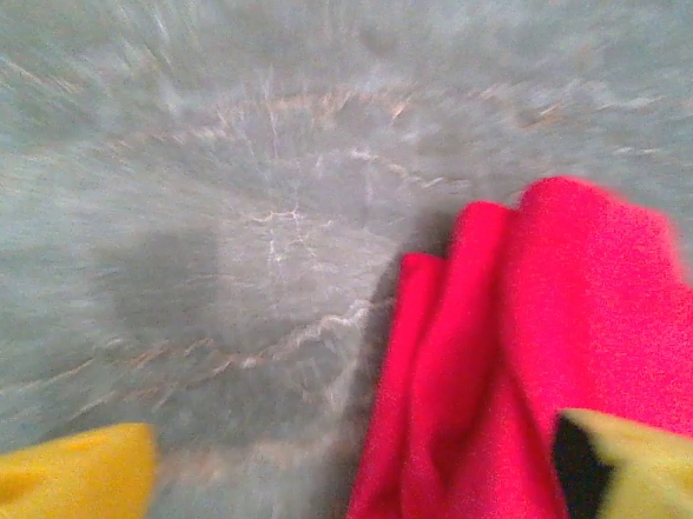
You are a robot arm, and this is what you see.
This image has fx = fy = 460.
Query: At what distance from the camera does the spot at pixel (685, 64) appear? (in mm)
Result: It's roughly 212 mm from the lens.
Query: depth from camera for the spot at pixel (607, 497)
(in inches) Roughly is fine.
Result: Approximately 3 in.
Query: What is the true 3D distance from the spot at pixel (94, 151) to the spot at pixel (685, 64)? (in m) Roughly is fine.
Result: 0.25 m or so.
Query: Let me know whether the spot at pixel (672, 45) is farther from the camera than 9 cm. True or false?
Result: true
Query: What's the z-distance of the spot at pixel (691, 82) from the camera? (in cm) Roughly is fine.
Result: It's about 21 cm away.
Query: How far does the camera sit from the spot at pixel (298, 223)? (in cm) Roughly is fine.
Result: Approximately 15 cm.
